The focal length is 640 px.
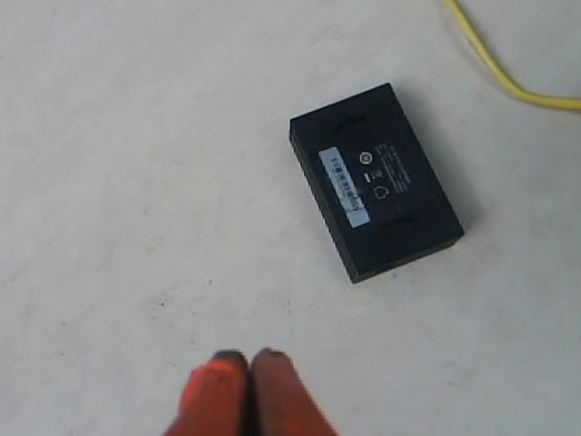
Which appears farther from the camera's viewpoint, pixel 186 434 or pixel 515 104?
pixel 515 104

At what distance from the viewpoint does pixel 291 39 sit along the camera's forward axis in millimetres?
341

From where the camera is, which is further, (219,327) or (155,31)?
(155,31)

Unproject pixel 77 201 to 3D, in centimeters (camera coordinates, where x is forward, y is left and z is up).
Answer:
(31.3, 10.6, 0.8)

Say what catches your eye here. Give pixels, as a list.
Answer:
- cable [507,77]

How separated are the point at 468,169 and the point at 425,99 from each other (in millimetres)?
42

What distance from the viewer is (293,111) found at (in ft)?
1.078

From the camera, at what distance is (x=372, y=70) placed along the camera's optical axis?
1.103 ft

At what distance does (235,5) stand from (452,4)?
0.114 m

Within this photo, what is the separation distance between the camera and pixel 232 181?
317 millimetres

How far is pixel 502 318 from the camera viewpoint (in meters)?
0.301

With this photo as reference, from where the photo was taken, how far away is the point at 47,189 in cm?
31.4

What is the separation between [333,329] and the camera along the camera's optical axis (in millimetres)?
298

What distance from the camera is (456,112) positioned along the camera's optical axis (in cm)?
33.1

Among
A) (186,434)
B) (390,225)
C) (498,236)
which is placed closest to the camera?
(186,434)

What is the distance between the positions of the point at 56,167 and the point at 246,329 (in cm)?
12.7

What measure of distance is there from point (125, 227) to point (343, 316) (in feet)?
0.375

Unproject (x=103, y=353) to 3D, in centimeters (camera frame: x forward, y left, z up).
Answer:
(29.2, 8.7, -6.3)
